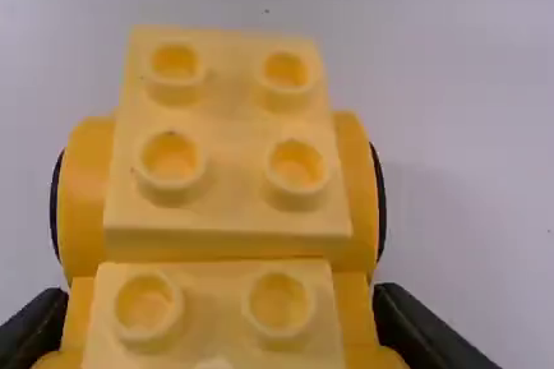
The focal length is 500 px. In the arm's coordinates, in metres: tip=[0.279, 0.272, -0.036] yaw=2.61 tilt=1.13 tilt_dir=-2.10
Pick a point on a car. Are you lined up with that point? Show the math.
Car: pixel (229, 147)
Spot straight below the gripper: (225, 315)
Error right in the picture ~ 0.002 m
Error up in the picture ~ 0.013 m
Picture right, in the arm's axes = (cos(yaw), sin(yaw)) = (cos(2.61), sin(2.61)) = (-0.862, 0.507)
Picture up, in the arm's axes = (-sin(yaw), cos(yaw)) = (-0.507, -0.862)
Move = error right * picture right + error up * picture up = 0.002 * (-0.862, 0.507) + 0.013 * (-0.507, -0.862) = (-0.008, -0.010) m
Target = tip + move = (0.279, 0.272) + (-0.008, -0.010) = (0.271, 0.262) m
Length of the move = sqrt((-0.008)**2 + (-0.010)**2) = 0.013 m
Lined up (within 0.02 m)? 0.013 < 0.02, so yes
